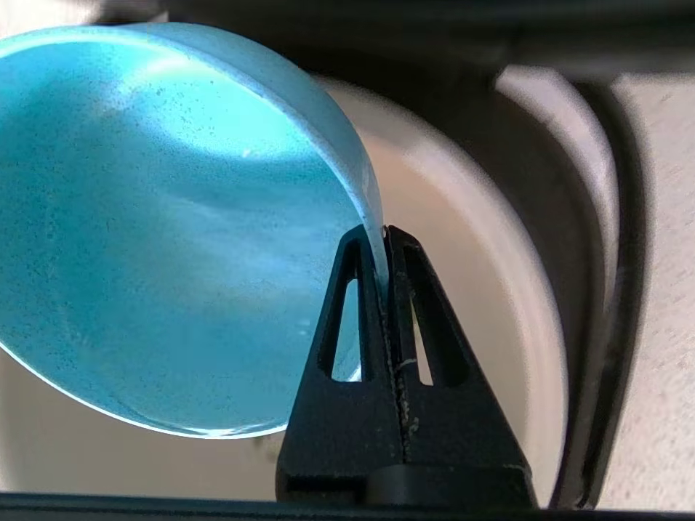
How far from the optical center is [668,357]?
323 mm

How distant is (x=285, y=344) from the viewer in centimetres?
17.5

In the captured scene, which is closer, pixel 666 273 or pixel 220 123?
pixel 220 123

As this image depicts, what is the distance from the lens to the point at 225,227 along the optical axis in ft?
0.576

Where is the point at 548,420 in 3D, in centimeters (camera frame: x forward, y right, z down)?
(16.4, 7.0, 5.6)

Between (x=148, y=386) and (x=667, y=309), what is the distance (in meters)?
0.333

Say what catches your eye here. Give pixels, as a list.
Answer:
- inner pot (486, 303)

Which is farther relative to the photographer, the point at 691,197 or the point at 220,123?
the point at 691,197

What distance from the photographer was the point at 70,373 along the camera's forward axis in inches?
6.01

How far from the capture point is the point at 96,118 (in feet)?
0.475

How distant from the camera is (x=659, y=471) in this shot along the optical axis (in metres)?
0.318

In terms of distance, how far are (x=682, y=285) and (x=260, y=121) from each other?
1.047 feet

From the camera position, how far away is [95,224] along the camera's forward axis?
0.538 ft

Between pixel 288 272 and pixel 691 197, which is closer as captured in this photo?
pixel 288 272

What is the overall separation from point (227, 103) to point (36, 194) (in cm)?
6.9

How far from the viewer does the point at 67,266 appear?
0.162 meters

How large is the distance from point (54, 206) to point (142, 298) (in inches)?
1.71

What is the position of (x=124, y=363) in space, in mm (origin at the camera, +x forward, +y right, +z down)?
(164, -80, 37)
